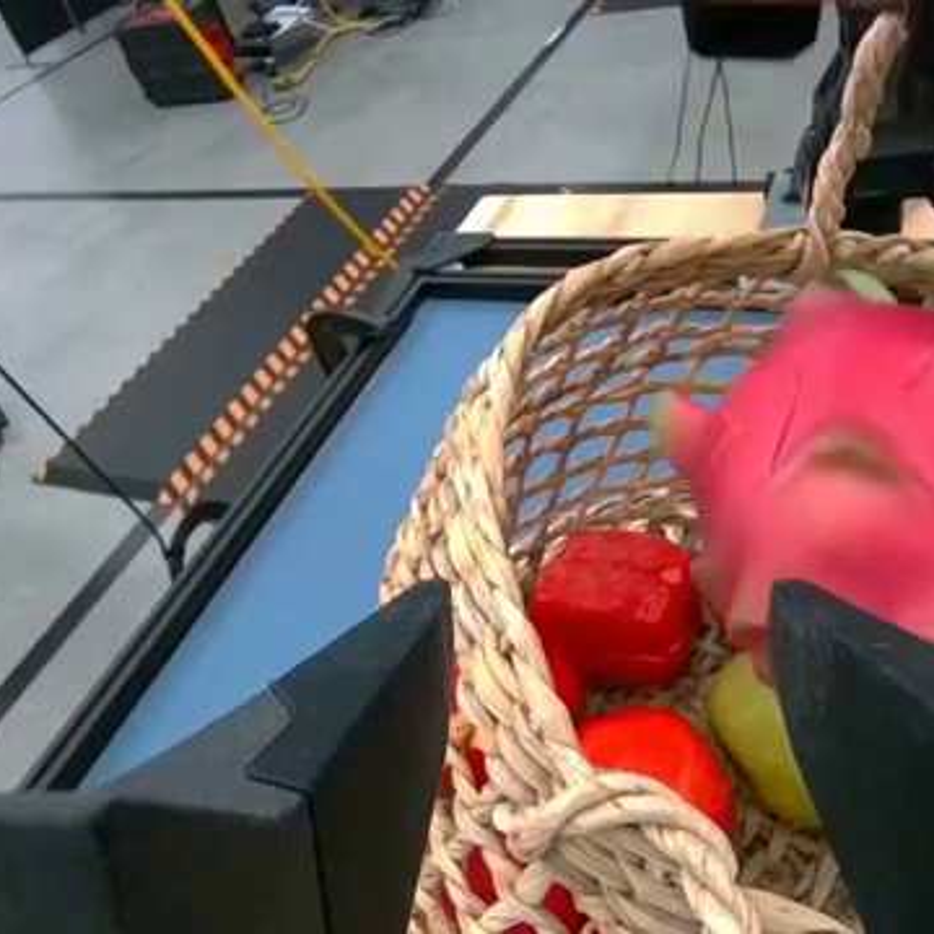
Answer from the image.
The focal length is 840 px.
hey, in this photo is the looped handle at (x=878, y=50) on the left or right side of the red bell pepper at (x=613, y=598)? right
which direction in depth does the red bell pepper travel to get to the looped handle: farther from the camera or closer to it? closer
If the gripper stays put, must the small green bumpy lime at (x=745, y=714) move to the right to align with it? no
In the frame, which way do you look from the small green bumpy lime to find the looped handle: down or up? up
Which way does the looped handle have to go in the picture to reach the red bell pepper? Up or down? down
